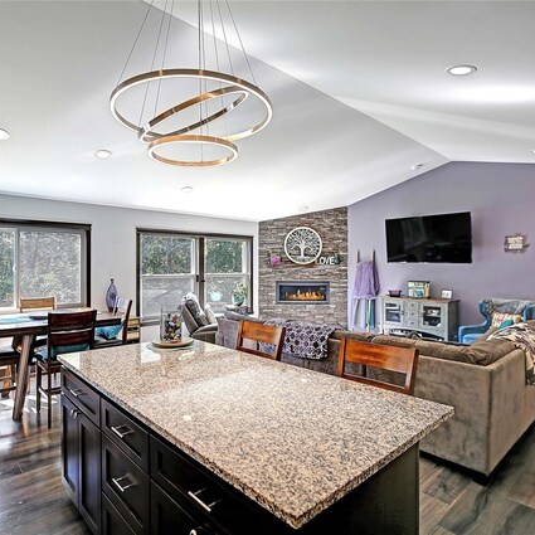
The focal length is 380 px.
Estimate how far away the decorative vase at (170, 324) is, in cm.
248.2
